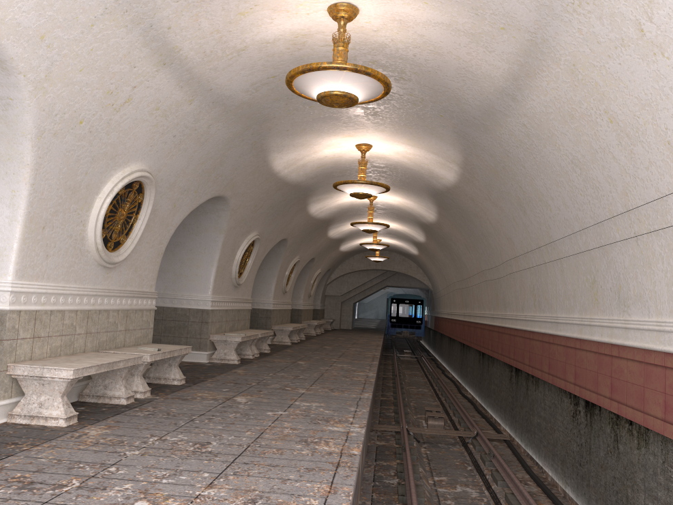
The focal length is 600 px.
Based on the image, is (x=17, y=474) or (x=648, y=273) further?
(x=648, y=273)

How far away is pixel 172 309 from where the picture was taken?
11313 mm

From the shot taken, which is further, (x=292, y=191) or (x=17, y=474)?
(x=292, y=191)

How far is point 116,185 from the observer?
655cm

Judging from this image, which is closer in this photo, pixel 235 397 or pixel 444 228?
pixel 235 397

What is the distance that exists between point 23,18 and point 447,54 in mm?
3920

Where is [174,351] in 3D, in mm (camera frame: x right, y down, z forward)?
(-2070, 1266, 7738)

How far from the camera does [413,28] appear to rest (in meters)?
5.95

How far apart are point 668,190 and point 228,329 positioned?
9.53 metres

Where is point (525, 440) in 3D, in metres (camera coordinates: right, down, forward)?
(3.16, 3.14, 10.08)

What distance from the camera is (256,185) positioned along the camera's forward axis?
10.8 metres

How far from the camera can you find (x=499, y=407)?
1250cm

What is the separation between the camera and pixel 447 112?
7835 mm

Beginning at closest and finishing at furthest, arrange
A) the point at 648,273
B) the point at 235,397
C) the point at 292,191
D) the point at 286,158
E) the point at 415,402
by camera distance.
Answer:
the point at 648,273 → the point at 235,397 → the point at 286,158 → the point at 292,191 → the point at 415,402

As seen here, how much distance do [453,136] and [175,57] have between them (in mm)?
4278

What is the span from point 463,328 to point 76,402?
13.7 meters

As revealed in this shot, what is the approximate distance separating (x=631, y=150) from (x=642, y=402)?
2.23 metres

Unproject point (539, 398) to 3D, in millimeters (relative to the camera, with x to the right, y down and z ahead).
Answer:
(3131, 2242, 9296)

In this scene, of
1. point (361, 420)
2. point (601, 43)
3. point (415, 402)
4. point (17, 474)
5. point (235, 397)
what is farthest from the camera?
point (415, 402)

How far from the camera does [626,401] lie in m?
5.69

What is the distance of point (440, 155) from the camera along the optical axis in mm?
9919

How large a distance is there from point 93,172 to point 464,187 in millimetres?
6585

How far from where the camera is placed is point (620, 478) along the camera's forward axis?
601 centimetres
